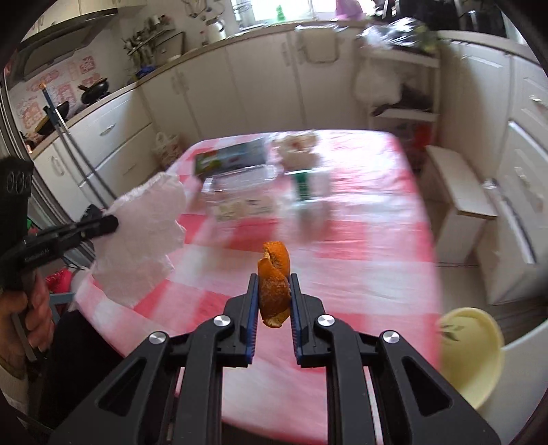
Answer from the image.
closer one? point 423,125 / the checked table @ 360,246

checked table @ 360,246

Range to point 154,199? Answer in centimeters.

17.6

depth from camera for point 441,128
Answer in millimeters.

677

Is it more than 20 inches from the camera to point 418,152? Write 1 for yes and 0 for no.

1

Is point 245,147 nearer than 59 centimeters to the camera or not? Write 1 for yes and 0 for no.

1

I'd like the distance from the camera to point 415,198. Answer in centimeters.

24.0

